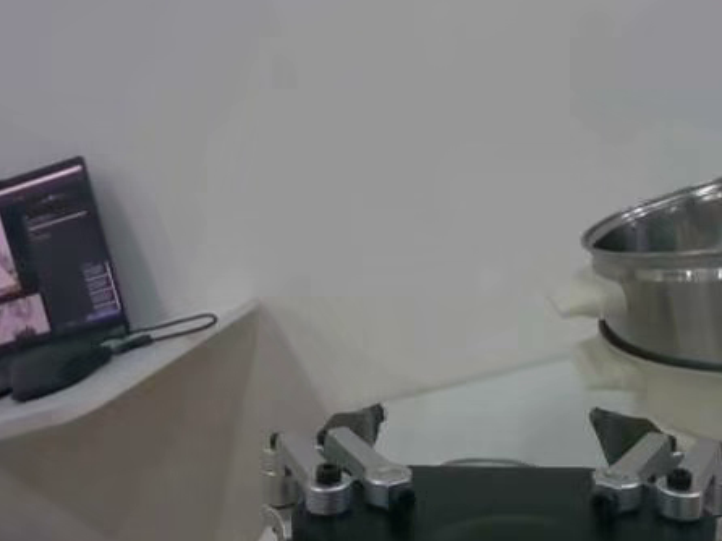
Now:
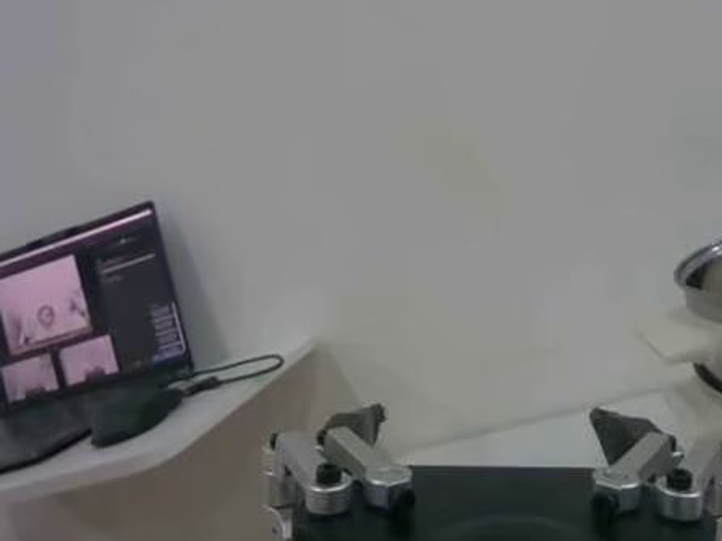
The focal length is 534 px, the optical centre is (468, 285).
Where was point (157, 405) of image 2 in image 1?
[82, 360]
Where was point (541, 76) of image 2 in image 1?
[480, 43]
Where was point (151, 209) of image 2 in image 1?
[81, 165]
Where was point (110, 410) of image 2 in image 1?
[33, 365]
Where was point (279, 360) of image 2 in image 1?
[213, 318]
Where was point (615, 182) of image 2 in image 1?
[550, 150]
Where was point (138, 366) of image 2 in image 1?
[71, 326]
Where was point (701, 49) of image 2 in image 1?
[635, 22]
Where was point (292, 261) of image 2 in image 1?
[230, 222]
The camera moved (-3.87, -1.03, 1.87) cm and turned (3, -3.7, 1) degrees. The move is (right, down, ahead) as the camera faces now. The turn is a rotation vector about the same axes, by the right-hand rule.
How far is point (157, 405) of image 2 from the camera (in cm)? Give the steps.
In image 1: (82, 360)
Lens distortion: small
Without the rotation = (82, 360) rotated by (-3, 3.7, -1) degrees = (131, 391)
Shift in x = 131 - 157 = -26 px
Pixels from centre = 131 - 468 = -337 px
Depth = (focal length · move right - pixels from centre · move ahead) / shift = (534 · (-3.87) - (-337) · 1.87) / (-26) = (-2066.58 - (-630.19)) / (-26) = -1436.39 / (-26) = 55.2 cm
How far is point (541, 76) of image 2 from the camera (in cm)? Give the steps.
In image 1: (480, 43)
Lens distortion: small
Without the rotation = (480, 43) rotated by (-3, 3.7, -1) degrees = (510, 75)
Shift in x = 510 - 541 = -31 px
Pixels from centre = 510 - 468 = 42 px
Depth = (focal length · move right - pixels from centre · move ahead) / shift = (534 · (-3.87) - 42 · 1.87) / (-31) = (-2066.58 - 78.54) / (-31) = -2145.12 / (-31) = 69.2 cm
